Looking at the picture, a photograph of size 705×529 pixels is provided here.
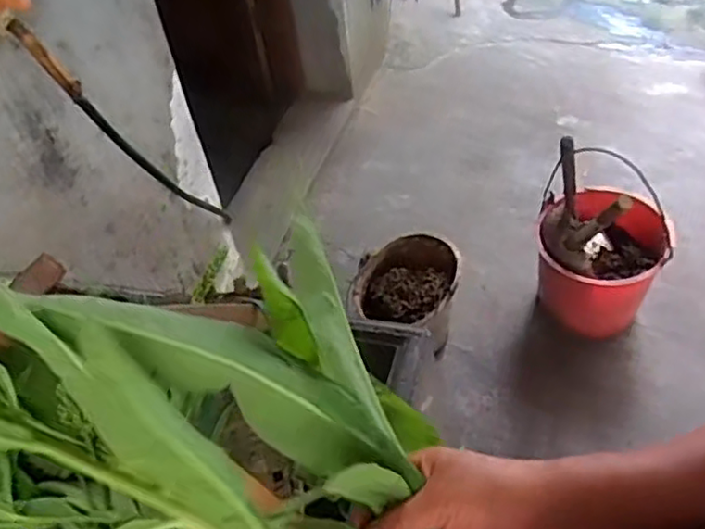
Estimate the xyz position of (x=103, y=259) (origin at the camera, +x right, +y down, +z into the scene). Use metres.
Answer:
(-0.409, -0.009, 1.115)

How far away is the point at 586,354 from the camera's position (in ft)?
5.242

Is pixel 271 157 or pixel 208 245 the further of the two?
pixel 271 157

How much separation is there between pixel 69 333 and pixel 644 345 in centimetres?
150.6

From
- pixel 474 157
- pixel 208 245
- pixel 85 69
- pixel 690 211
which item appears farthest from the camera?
pixel 474 157

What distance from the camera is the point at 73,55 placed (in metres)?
0.970

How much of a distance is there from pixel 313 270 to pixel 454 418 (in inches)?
44.41

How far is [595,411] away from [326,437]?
126.0cm

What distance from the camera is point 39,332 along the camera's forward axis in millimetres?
376

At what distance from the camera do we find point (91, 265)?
108.4cm

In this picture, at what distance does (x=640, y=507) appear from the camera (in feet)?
1.228

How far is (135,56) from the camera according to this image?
1098 millimetres

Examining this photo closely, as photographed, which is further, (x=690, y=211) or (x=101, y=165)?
(x=690, y=211)

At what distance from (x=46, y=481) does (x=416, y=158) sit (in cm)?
165.5

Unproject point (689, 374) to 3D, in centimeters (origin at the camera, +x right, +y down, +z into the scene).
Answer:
(81.7, 26.7, 152.6)

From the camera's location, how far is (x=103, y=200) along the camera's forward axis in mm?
1102

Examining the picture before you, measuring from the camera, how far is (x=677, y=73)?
2470mm

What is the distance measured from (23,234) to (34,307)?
0.623 meters

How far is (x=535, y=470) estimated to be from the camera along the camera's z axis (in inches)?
15.47

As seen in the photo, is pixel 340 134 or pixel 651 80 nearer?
pixel 340 134

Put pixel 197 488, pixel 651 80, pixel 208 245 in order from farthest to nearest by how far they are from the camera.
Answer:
pixel 651 80
pixel 208 245
pixel 197 488

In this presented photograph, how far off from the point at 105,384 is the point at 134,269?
873 millimetres

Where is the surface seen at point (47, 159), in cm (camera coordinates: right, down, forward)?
(-43.6, -15.2, 97.1)
